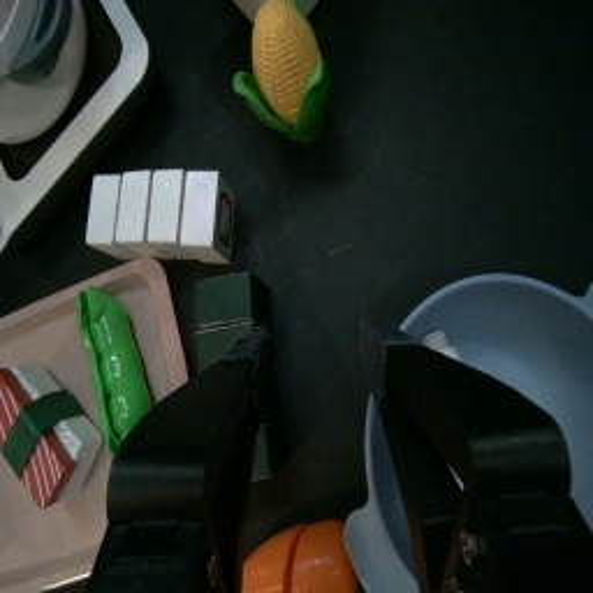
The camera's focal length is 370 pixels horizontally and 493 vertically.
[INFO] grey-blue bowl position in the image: (547, 362)
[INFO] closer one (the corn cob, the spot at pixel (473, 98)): the corn cob
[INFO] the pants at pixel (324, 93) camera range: not in the image
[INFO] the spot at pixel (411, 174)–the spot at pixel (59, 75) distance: 23.4cm
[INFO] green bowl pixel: not in frame
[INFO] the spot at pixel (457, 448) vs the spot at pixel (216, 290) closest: the spot at pixel (457, 448)
